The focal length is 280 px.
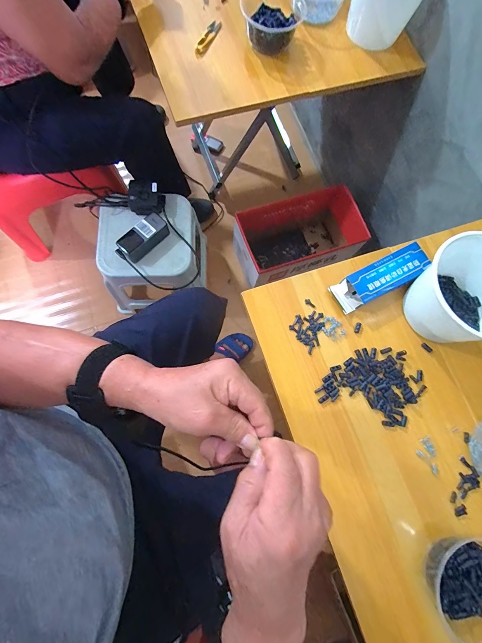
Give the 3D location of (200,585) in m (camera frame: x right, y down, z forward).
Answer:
(-0.054, 0.352, 0.379)

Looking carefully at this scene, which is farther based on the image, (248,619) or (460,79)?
(460,79)

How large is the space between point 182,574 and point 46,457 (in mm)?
265

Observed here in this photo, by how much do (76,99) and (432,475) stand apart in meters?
1.05

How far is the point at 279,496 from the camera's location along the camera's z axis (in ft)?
0.65

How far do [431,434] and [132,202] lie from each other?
2.752 ft

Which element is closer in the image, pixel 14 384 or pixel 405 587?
pixel 14 384

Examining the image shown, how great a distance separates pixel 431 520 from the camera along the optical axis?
43.0cm

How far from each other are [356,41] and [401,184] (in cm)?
36.9

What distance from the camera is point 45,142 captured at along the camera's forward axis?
71.2 cm

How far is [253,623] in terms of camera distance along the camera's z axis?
20.3cm

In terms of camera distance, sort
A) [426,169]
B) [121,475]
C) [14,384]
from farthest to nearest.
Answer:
[426,169] → [121,475] → [14,384]

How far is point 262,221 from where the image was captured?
95.1 centimetres

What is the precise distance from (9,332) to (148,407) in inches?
6.27

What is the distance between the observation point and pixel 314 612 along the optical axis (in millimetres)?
938

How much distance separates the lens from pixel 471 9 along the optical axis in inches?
22.63

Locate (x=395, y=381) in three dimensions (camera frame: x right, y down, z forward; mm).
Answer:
(254, 98, 469)

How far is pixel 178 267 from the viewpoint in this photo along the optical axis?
0.76 metres

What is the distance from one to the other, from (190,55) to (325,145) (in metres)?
0.68

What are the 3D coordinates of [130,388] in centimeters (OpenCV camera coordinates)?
(-9.9, 6.0, 25.4)

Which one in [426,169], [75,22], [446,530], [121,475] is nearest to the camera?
[121,475]

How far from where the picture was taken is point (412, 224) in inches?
32.27

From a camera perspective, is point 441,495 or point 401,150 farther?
point 401,150
